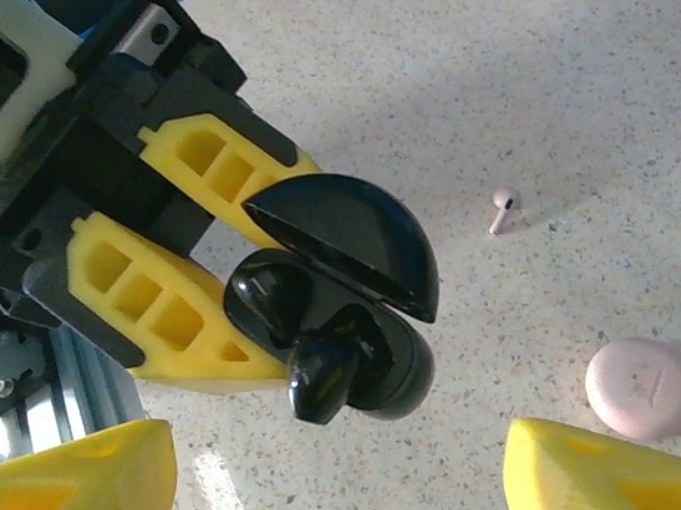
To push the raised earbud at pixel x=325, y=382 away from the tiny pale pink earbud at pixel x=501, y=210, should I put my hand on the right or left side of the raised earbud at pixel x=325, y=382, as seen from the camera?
right

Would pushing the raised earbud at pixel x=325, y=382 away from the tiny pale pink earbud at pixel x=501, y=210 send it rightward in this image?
no

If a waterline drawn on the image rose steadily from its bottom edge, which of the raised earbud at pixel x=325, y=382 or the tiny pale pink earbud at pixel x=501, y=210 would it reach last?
the tiny pale pink earbud

